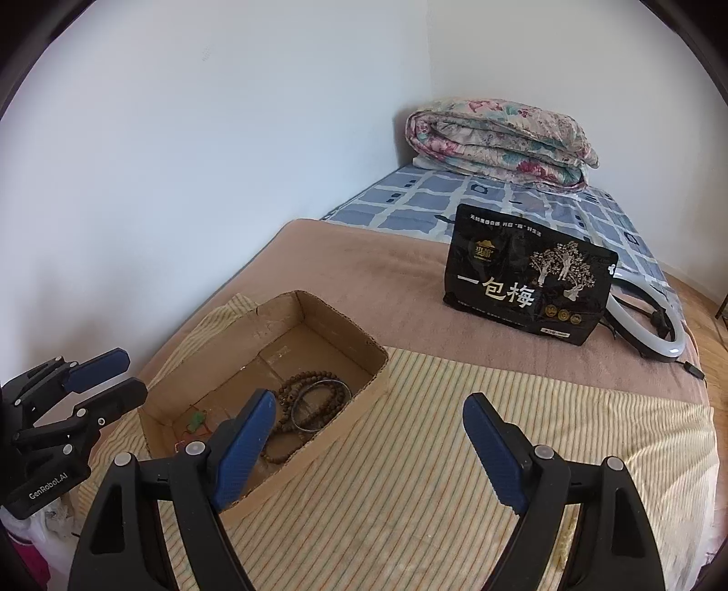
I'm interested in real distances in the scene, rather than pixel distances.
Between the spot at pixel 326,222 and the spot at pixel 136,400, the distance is 557 mm.
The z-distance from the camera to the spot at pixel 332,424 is 231 mm.
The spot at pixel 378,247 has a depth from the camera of 528 mm.
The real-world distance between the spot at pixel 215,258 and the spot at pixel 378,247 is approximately 315 mm.
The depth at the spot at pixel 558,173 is 748 mm.
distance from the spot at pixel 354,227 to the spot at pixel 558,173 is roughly 814 mm
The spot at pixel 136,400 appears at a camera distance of 120 mm.
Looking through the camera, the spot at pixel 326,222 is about 608 mm away.
